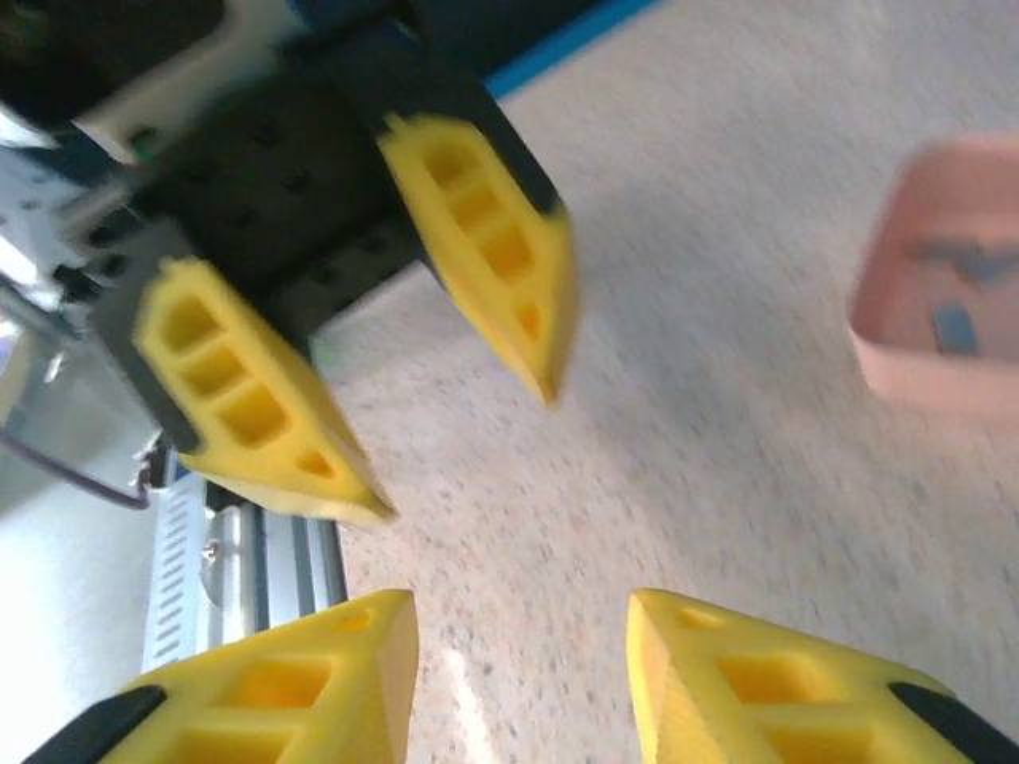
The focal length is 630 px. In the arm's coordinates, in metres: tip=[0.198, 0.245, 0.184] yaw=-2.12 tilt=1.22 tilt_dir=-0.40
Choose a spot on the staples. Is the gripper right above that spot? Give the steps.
Staples: pixel (956, 327)
Spot straight below the gripper: below the picture
Gap right in the picture ~ 0.144 m
Gap up in the picture ~ 0.165 m
Picture right, in the arm's axes = (cos(yaw), sin(yaw)) = (cos(-2.12), sin(-2.12)) = (-0.522, -0.853)
Picture up, in the arm's axes = (-sin(yaw), cos(yaw)) = (0.853, -0.522)
Move = gap right * picture right + gap up * picture up = 0.144 * (-0.522, -0.853) + 0.165 * (0.853, -0.522) = (0.066, -0.209) m
Goal = tip + move = (0.198, 0.245) + (0.066, -0.209) = (0.264, 0.036) m
Length of the move = sqrt(0.066**2 + (-0.209)**2) = 0.219 m
Lined up (within 0.02 m)? 0.219 >= 0.02, so no
